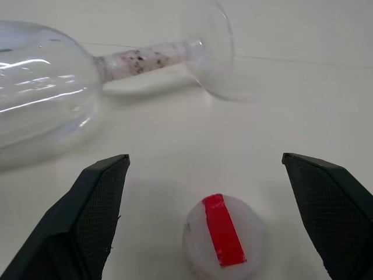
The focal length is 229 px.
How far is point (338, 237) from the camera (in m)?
0.068
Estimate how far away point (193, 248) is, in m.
0.094
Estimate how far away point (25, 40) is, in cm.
11.7
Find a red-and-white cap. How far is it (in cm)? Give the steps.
Position in the image: (224, 235)
Endpoints: (183, 237), (264, 237)
Apparent size = 264 − 183 = 81 px
Real size ≈ 3.5 cm
Depth = focal length × real size ÷ apparent size = 229 × 3.5 ÷ 81 = 9.9 cm
